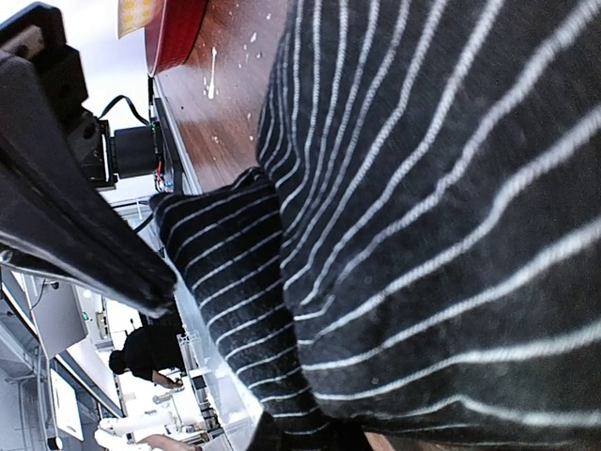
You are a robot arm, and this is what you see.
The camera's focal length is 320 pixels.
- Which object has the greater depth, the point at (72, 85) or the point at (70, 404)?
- the point at (70, 404)
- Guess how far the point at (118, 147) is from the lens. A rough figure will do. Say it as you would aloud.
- thirty-four centimetres
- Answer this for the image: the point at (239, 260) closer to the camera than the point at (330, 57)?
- no
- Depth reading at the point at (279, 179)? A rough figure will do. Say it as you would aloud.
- ten centimetres
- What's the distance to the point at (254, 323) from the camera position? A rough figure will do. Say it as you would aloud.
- eight centimetres
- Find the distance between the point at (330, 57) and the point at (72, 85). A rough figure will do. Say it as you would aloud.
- eleven centimetres
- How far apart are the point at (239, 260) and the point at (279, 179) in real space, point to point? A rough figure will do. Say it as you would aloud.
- three centimetres
